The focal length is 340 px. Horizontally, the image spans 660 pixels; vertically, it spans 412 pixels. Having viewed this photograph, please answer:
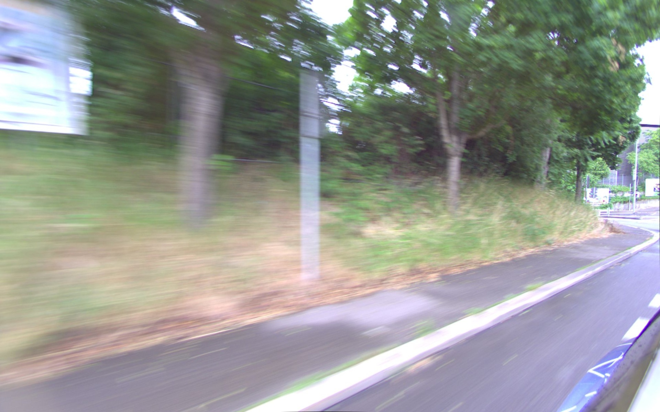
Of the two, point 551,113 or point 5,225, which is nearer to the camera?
point 5,225

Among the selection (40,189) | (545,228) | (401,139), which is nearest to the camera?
(40,189)

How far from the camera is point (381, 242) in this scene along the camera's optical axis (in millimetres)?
7068

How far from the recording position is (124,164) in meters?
6.04

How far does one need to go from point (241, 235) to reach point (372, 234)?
10.3 ft

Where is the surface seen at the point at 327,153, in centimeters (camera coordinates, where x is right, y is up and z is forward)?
(4, 136, 999)

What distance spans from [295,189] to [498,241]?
5.39 metres

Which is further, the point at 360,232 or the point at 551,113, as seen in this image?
the point at 551,113

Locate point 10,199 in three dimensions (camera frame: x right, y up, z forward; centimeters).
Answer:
(-387, 3, 419)

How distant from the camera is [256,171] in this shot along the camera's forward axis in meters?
8.03

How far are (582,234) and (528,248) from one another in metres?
5.31

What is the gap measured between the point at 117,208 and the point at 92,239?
611 mm

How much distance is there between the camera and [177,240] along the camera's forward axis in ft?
14.9

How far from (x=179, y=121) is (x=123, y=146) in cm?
396

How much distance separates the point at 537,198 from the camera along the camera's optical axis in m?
15.6

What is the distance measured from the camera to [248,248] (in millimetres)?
5228

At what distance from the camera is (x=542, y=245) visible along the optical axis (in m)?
10.5

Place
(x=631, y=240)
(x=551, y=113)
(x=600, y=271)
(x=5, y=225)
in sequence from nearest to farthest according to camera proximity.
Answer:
(x=5, y=225) → (x=600, y=271) → (x=631, y=240) → (x=551, y=113)

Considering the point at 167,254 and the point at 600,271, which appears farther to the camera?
the point at 600,271

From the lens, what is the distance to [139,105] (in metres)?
5.95

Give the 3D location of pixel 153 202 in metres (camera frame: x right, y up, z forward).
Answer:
(-2.69, 0.00, 5.33)

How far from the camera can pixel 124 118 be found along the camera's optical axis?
263 inches

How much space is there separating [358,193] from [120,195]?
5.24m
